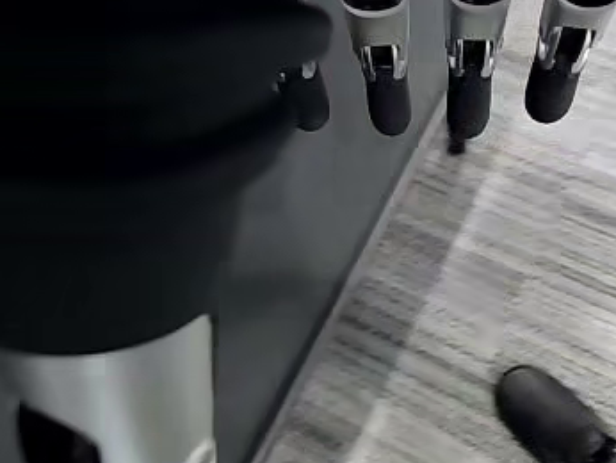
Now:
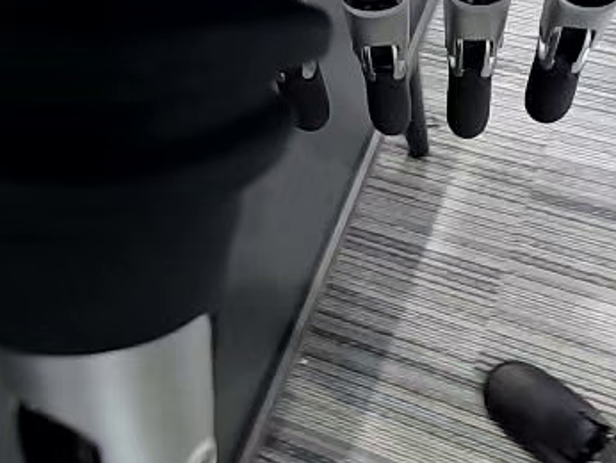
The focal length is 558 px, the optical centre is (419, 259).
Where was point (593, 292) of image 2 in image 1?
[615, 307]
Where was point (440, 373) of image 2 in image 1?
[455, 369]
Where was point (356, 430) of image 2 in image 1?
[368, 414]
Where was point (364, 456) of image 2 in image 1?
[372, 442]
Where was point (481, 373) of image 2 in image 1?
[495, 374]
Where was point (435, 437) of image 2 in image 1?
[443, 431]
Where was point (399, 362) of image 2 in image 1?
[416, 354]
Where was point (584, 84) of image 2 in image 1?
out of view
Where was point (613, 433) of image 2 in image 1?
out of view
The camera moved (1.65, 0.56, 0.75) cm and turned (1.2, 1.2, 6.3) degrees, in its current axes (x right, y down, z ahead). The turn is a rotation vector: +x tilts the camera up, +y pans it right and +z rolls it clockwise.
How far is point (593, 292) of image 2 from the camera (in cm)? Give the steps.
Same point in image 1: (615, 307)
Lens distortion: small
With the camera's turn undone = (615, 307) rotated by (-1.2, -1.2, -6.3) degrees = (607, 297)
Parallax in x = 607 - 593 = 14 px
Pixels from centre = 607 - 419 = 188 px
Depth = (focal length * move right - pixels from centre * move ahead) / parallax = (558 * 1.65 - 188 * 0.75) / 14 = (920.7 - 141) / 14 = 779.7 / 14 = 55.7 cm
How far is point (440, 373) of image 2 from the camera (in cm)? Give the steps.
Same point in image 1: (455, 369)
Lens distortion: small
With the camera's turn undone = (455, 369) rotated by (-1.2, -1.2, -6.3) degrees = (456, 377)
Parallax in x = 456 - 440 = 16 px
Pixels from centre = 456 - 419 = 37 px
Depth = (focal length * move right - pixels from centre * move ahead) / parallax = (558 * 1.65 - 37 * 0.75) / 16 = (920.7 - 27.75) / 16 = 892.95 / 16 = 55.8 cm
